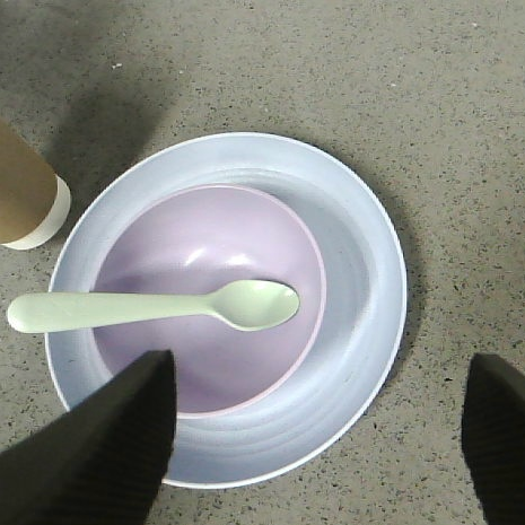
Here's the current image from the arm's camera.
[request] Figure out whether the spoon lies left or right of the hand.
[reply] From what I can see, left.
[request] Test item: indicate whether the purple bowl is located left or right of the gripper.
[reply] Left, I think.
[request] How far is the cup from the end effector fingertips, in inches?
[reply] The cup is 11.4 inches away.
